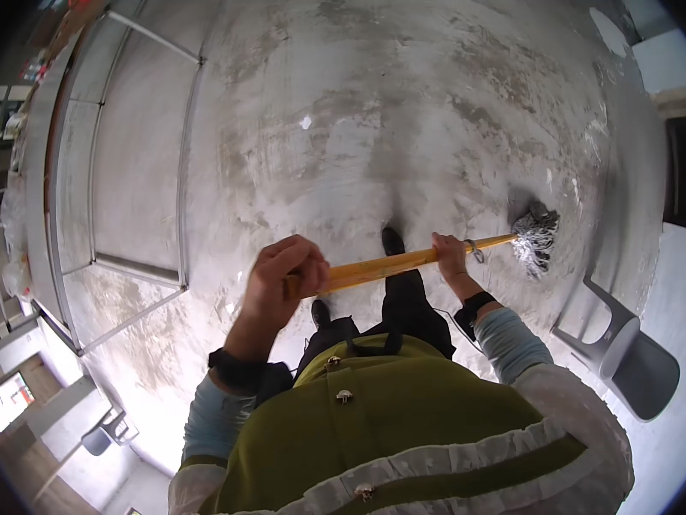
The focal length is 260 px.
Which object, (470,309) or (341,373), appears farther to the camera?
(470,309)

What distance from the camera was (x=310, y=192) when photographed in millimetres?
1119

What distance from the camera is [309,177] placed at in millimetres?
1109

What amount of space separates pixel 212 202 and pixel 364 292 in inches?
33.85

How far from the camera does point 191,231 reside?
121.0 cm

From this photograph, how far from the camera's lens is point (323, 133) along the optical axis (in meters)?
1.05

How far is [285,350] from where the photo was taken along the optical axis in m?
1.27

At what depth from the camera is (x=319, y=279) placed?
0.926ft

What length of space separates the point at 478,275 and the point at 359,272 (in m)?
0.99

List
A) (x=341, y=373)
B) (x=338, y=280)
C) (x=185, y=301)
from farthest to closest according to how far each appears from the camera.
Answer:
(x=185, y=301)
(x=338, y=280)
(x=341, y=373)

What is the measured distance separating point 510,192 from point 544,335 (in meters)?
0.82

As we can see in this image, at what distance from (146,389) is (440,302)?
2462mm

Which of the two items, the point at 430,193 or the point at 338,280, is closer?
the point at 338,280

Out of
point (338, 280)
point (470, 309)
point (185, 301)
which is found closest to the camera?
point (338, 280)

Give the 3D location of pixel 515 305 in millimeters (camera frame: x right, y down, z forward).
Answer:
(878, 245, 1119)

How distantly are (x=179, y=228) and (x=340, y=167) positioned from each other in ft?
2.89

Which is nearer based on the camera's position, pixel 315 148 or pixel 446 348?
pixel 446 348

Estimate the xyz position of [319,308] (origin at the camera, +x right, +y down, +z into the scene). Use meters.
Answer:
(-0.108, 0.232, 1.182)

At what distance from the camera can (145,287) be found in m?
1.37

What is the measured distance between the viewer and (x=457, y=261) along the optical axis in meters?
0.45

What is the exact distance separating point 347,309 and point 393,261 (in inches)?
33.57

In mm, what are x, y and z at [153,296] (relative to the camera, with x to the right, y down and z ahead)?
(-1227, 246, 1373)

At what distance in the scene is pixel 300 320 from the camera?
128.1 cm
